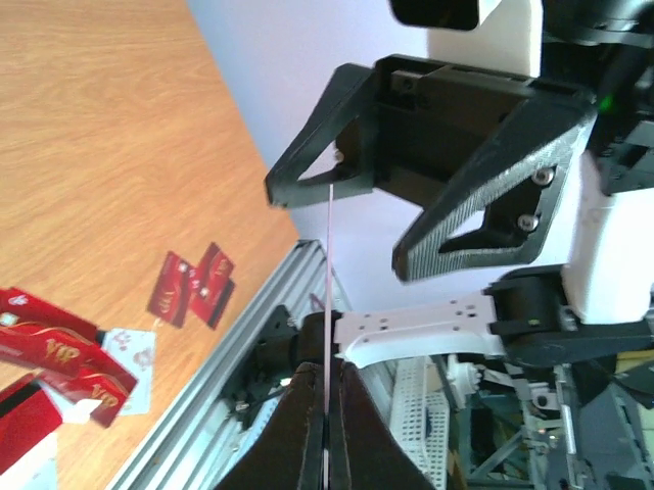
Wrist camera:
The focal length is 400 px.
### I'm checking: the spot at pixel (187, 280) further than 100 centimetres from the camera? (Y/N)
N

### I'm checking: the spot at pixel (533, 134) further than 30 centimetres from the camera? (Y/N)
N

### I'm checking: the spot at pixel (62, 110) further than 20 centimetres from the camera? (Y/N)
Y

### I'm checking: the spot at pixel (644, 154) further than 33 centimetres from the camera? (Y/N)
N

